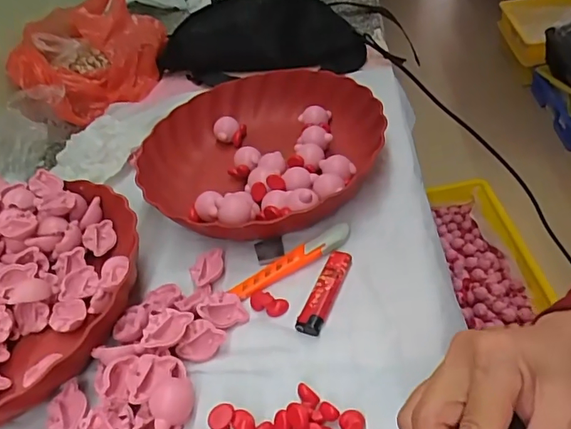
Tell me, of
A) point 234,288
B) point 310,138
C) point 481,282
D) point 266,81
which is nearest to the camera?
point 234,288

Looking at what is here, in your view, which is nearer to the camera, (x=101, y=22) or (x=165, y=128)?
(x=165, y=128)

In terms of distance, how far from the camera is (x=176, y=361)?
0.346 metres

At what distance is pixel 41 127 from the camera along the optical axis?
1.770 ft

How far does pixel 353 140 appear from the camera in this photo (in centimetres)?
51.8

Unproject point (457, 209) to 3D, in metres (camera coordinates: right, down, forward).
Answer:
(0.478, -0.013, 1.335)

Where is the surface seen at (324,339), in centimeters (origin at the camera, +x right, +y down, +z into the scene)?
(2.8, 9.1, 35.5)

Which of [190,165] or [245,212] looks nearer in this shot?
[245,212]

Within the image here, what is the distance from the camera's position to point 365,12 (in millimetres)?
763

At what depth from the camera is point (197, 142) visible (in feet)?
1.790

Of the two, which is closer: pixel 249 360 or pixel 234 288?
pixel 249 360

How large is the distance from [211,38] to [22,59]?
9.62 inches

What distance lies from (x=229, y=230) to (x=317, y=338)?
11.4 cm

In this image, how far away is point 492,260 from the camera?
3.772ft

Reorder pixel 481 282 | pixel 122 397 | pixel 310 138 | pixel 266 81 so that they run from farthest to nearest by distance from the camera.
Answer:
pixel 481 282
pixel 266 81
pixel 310 138
pixel 122 397

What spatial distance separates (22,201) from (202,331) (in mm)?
224

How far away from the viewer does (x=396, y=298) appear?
36.8cm

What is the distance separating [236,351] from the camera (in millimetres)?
360

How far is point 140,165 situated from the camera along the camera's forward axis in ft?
1.559

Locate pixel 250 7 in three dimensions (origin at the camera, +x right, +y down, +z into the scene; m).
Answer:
(-0.047, -0.276, 0.639)

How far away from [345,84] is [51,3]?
28.75 inches

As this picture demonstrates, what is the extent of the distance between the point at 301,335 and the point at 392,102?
329 millimetres

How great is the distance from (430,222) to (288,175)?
13.6 centimetres
